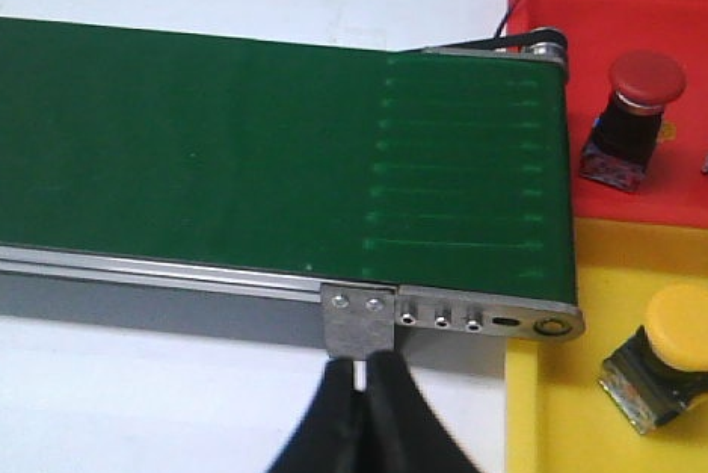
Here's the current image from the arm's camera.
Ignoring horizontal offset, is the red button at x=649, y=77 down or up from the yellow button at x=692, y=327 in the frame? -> Up
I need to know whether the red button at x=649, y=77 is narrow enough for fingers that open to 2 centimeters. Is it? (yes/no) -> No
